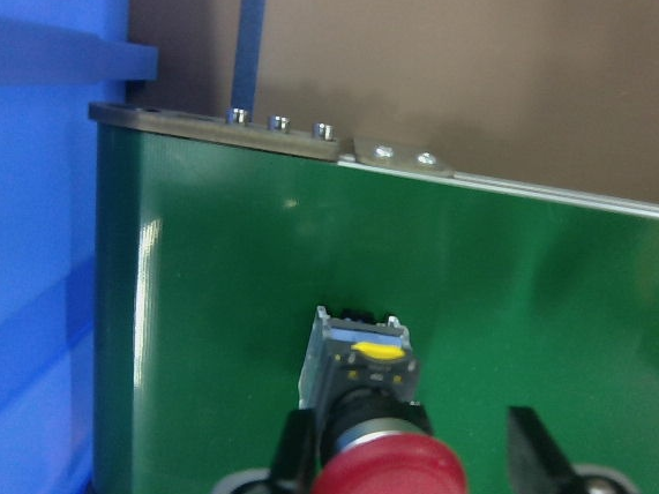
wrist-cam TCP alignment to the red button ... 4 mm to the left, then 2 mm down
